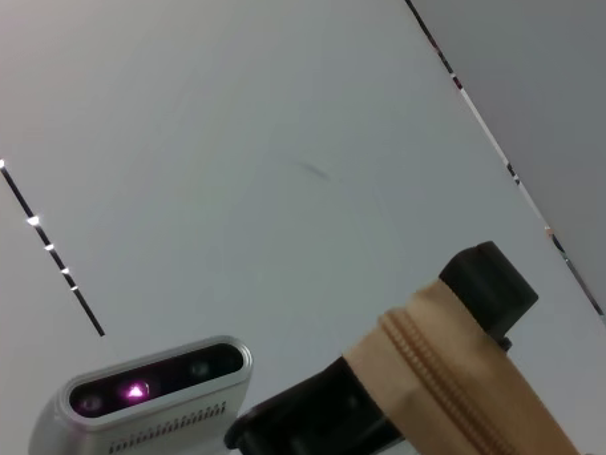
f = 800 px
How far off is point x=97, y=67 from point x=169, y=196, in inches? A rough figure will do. Straight line: 5 inches.
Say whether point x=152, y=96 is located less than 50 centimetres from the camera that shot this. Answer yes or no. No.
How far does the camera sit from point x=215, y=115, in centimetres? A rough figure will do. Point x=215, y=115 sits about 75 centimetres away.
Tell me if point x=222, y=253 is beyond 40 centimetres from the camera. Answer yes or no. Yes.
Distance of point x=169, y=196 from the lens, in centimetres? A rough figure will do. Estimated at 73 centimetres.
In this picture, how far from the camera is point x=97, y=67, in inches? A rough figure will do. It's about 29 inches away.
